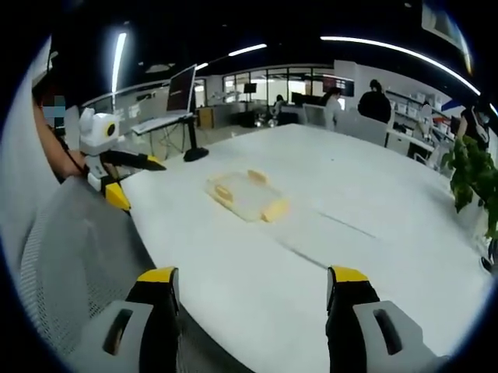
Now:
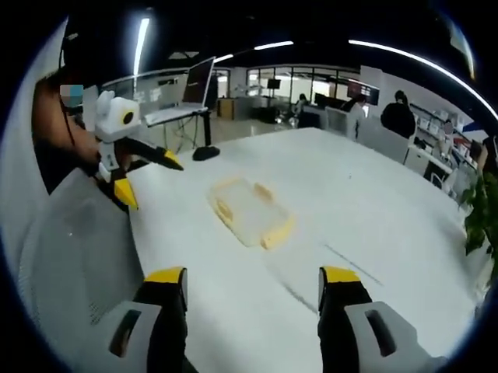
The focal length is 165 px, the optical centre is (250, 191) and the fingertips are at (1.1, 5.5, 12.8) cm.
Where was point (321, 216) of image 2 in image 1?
[313, 192]
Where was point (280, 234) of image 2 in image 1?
[277, 209]
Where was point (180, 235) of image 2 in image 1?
[184, 221]
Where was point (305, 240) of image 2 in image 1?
[301, 212]
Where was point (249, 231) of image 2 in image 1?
[248, 209]
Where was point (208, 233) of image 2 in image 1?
[210, 215]
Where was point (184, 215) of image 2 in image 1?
[185, 205]
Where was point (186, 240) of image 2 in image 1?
[190, 224]
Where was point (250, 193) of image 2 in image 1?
[245, 181]
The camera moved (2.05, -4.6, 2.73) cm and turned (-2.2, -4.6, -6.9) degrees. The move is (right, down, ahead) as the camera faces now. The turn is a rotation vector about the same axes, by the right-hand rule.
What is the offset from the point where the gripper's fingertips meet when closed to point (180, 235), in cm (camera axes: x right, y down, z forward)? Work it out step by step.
Match in image 1: (184, 221)
Lens distortion: too large to triangulate
Estimated depth ~ 27.0 cm
Right of the camera ~ -12.5 cm
Down from the camera ~ 7.9 cm
Offset = (right, down, depth) - fingertips = (-12.5, 7.9, 27.0) - (1.1, 5.5, 12.8) = (-13.6, 2.4, 14.2) cm
Between the fingers? no
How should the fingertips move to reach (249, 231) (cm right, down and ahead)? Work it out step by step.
Match in image 1: (248, 209)
Lens distortion: small
With the camera's turn undone = (248, 209) rotated by (2.2, 4.6, 6.9) degrees = (259, 203)
Parallax in y = 203 - 231 = -28 px
Pixels from centre = 203 - 191 = 12 px
Depth = (focal length * move down - pixels from centre * move ahead) / parallax = (165 * (-4.6) - 12 * 2.73) / (-28) = (-759 - 32.76) / (-28) = -791.76 / (-28) = 28.3 cm
Right of the camera = (x - centre x) * depth / focal length = (249 - 250) * 28.3 / 165 = -0.2 cm
Down from the camera = (y - centre y) * depth / focal length = (231 - 191) * 28.3 / 165 = 6.9 cm
Offset = (right, down, depth) - fingertips = (-0.2, 6.9, 28.3) - (1.1, 5.5, 12.8) = (-1.3, 1.4, 15.5) cm
Between the fingers? no
